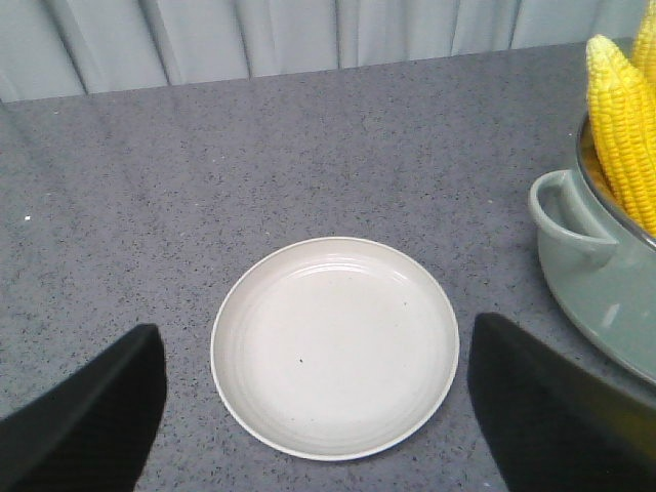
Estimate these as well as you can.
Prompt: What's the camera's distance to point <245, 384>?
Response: ~39.2 cm

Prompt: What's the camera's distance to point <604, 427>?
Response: ~7.3 cm

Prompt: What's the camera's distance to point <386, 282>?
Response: ~44.5 cm

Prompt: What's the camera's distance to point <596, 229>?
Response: ~33.1 cm

